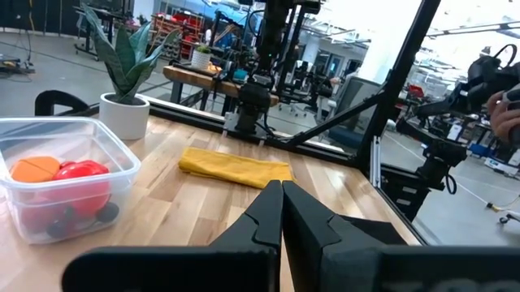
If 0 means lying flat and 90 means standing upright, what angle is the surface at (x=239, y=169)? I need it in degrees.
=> 2
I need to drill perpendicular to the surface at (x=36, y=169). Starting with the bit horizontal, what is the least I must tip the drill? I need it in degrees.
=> 73
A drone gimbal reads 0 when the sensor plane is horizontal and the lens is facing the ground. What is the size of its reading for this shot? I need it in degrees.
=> 72
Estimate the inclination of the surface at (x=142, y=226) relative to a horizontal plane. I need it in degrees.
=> 0
